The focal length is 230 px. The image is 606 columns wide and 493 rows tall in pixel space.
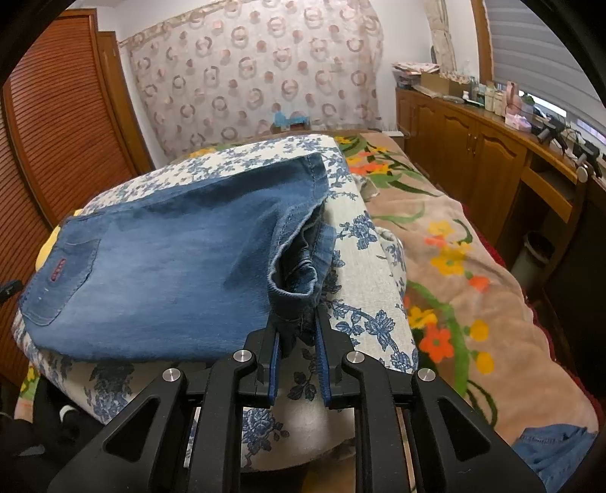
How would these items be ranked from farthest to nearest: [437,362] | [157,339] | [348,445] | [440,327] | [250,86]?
[250,86] → [440,327] → [437,362] → [157,339] → [348,445]

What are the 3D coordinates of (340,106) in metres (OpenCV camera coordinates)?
(0.393, -1.306, 1.787)

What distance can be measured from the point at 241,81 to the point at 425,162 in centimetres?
172.0

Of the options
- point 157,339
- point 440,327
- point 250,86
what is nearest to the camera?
point 157,339

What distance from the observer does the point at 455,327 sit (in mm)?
355

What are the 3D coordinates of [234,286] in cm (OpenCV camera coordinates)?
(-4.9, 2.8, 18.0)

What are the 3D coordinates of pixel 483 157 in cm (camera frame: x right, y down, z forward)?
(97.5, -49.0, 85.4)

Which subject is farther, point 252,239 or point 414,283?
point 414,283

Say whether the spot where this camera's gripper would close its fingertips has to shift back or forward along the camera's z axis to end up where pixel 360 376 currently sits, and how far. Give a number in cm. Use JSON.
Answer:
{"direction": "back", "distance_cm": 6.0}

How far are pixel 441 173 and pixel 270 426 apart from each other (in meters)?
1.737

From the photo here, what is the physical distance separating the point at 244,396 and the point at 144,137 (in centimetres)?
266.8

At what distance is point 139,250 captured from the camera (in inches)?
8.72

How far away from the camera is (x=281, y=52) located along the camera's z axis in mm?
1459

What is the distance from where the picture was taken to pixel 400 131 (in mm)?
1881

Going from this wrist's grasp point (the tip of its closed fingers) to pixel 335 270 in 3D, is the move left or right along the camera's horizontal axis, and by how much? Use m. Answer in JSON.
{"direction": "right", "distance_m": 0.030}

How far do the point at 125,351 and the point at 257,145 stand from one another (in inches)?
16.80

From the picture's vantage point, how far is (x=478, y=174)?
0.932 meters

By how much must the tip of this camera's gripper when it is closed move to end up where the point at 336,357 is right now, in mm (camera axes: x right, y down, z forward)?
(14, 3, -51)

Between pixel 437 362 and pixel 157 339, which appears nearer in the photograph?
pixel 157 339

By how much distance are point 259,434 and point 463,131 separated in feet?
4.988

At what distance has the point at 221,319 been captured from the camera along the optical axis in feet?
0.520

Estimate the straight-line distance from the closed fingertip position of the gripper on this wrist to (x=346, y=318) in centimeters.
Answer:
4.4

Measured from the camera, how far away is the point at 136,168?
1212 millimetres

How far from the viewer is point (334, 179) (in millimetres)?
289

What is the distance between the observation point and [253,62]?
1.512 metres

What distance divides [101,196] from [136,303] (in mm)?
550

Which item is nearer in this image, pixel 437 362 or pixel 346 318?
pixel 346 318
